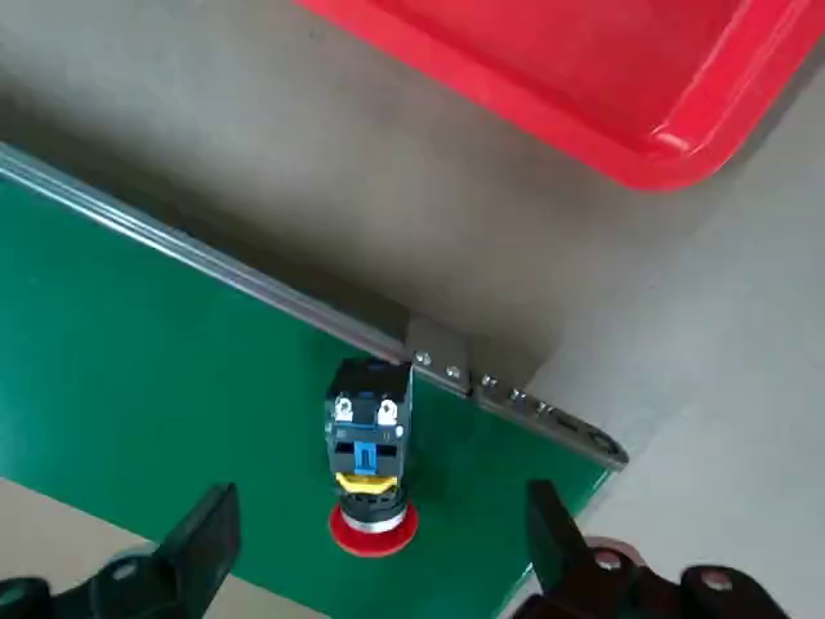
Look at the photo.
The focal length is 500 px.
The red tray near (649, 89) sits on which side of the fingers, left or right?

Right.

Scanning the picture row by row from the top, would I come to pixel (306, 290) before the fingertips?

Yes.

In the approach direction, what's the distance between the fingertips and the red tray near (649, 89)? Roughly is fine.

0.09 m.

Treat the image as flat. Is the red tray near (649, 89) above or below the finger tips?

Above.

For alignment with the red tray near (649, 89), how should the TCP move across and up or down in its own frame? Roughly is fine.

Right by 0.12 m and up by 0.15 m.

